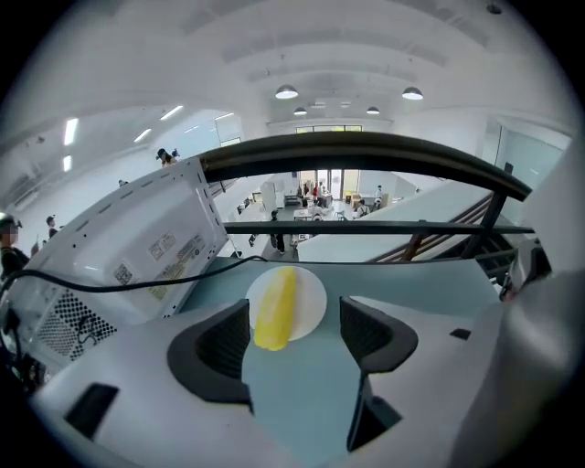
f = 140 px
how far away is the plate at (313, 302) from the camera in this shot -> About 23 cm.
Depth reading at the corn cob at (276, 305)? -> It's 20 cm away.
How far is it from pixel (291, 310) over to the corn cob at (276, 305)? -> Straight line: 3 cm.
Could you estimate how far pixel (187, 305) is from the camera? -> Roughly 23 cm.
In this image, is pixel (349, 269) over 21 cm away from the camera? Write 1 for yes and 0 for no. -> 1
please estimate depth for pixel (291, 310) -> About 21 cm.
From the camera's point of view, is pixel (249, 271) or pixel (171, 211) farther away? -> pixel (249, 271)
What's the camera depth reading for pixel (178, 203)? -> Depth: 21 cm.
